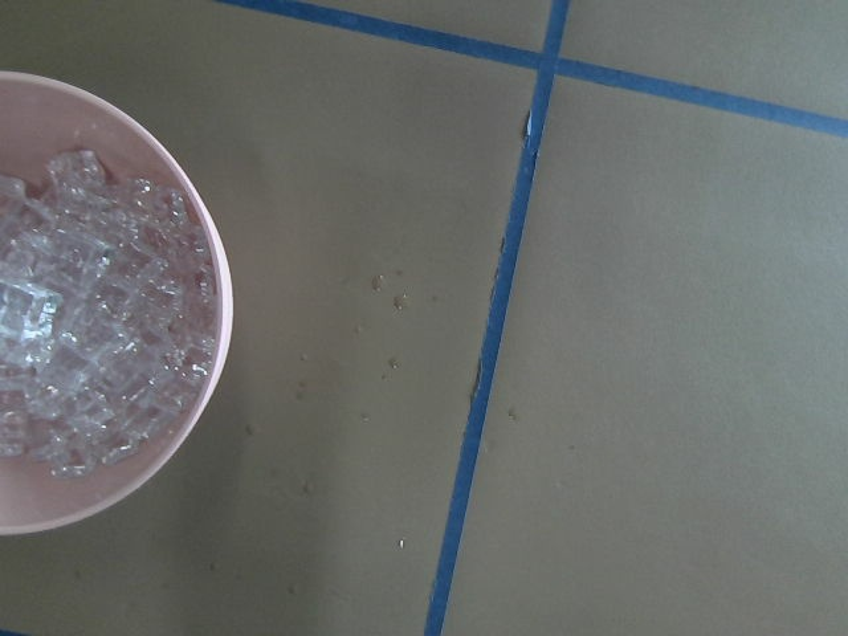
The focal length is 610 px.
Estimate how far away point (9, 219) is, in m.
0.319
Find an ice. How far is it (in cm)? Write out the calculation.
Location: (110, 288)
Endpoints: (108, 182), (108, 464)
Span in the image = 464 - 182 = 282 px
Real span ≈ 14.8 cm
Distance = focal length · real span / span in the image = 610 · 14.8 / 282 = 32.0 cm
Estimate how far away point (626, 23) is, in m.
0.363
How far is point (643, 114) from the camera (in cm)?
36.5
